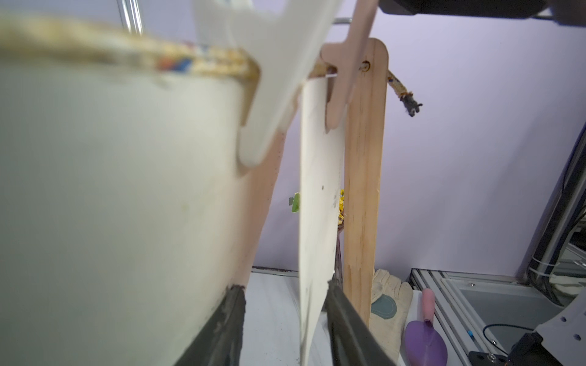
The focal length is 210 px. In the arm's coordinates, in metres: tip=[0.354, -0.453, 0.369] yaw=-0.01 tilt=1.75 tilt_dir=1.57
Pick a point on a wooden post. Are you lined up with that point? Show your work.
Wooden post: at (365, 122)
Where the gripper would land if it went straight down: below the image
Gap right in the image ≈ 0.056 m
Gap up in the image ≈ 0.079 m
Image right, in the arm's axes = (cos(yaw), sin(yaw)) = (cos(-0.01), sin(-0.01)) = (1.000, -0.010)
Image up, in the arm's axes = (-sin(yaw), cos(yaw)) = (0.010, 1.000)
Move = gap right × image right + gap up × image up = 0.056 × (1.000, -0.010) + 0.079 × (0.010, 1.000) = (0.057, 0.078) m
Goal = tip + move = (0.354, -0.453) + (0.057, 0.078) = (0.411, -0.375) m
Distance to move = √(0.057² + 0.078²) = 0.097 m
Lined up (within 0.02 m)? 0.097 ≥ 0.02, so no
